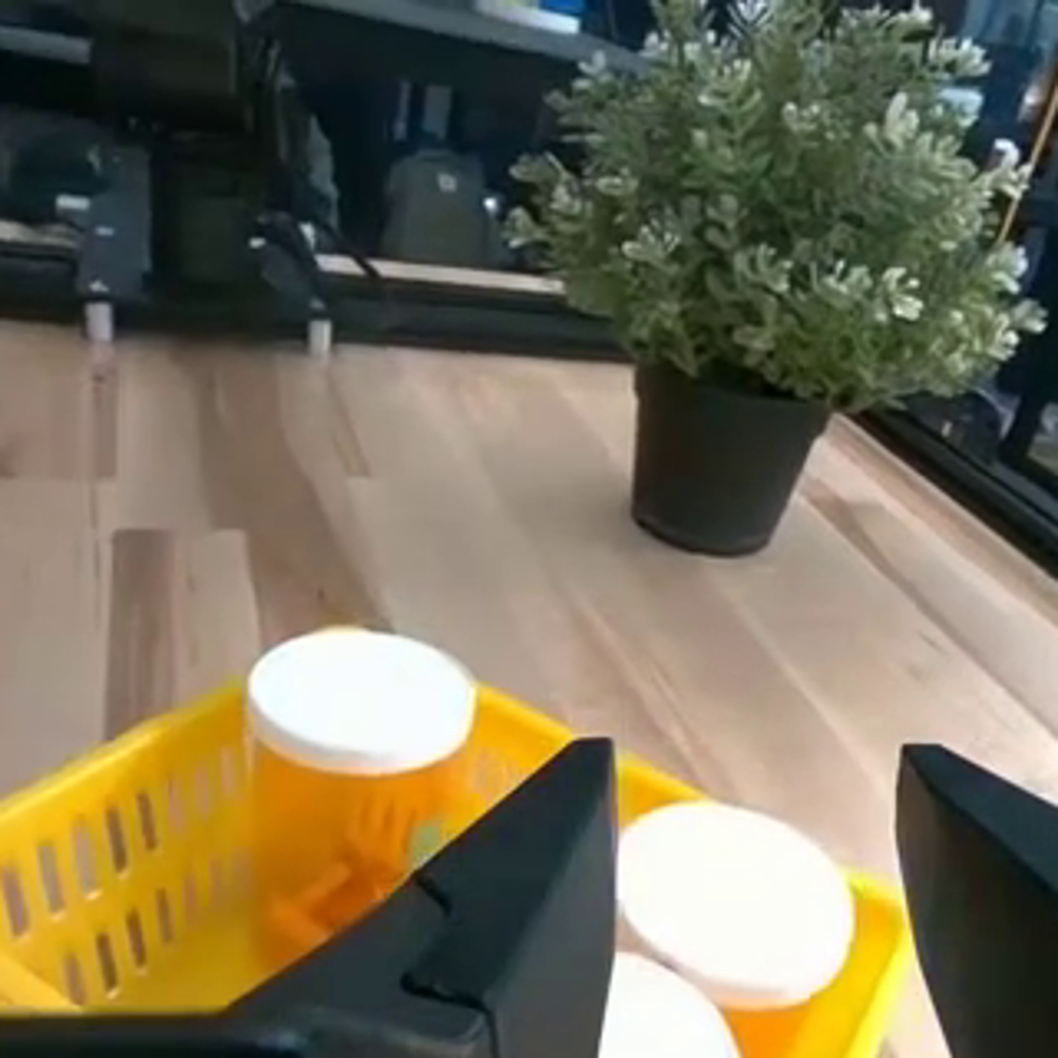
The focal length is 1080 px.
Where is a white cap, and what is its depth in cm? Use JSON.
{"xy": [362, 699], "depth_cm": 21.7}
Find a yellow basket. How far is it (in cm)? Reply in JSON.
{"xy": [74, 904], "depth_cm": 20.5}
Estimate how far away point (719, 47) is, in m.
0.364
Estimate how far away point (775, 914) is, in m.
0.190
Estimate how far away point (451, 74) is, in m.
1.046
